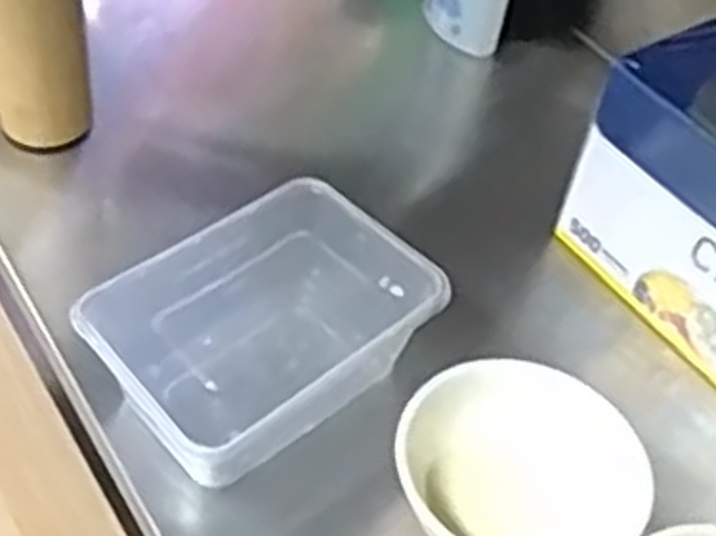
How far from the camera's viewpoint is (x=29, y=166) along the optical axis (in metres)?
0.750

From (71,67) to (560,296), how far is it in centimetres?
34.8

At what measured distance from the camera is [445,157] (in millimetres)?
966

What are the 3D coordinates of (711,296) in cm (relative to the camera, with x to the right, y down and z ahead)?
(18.7, 1.4, 64.6)

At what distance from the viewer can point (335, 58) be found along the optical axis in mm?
947

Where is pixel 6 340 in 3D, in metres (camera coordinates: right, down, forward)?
(-0.267, 0.055, 0.818)

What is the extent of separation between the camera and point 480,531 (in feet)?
1.956

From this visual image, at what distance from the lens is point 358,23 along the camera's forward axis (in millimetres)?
939

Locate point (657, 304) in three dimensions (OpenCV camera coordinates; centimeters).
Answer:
(17.0, 2.0, 68.7)

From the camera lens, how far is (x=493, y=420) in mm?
598

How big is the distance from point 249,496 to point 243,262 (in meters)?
0.129

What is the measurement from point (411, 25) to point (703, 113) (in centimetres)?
34.2

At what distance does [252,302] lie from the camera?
0.625 meters

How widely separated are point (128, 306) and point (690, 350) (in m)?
0.320

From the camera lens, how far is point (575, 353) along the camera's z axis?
0.725m

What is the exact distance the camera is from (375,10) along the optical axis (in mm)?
937
